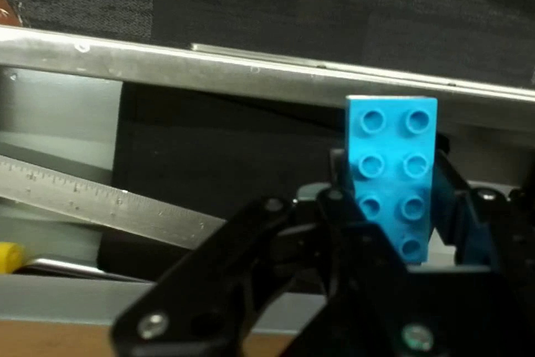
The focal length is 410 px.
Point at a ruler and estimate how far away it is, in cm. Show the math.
Location: (87, 196)
Opposite edges: (83, 222), (95, 182)
Apparent size = sqrt((95 - 83)^2 + (222 - 182)^2) = 42 px
Actual size ≈ 2.9 cm
Distance from the camera = focal length * actual size / apparent size = 410 * 2.9 / 42 = 28.3 cm
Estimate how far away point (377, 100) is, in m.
0.15
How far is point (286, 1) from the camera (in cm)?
102.0
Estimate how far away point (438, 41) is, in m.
1.08
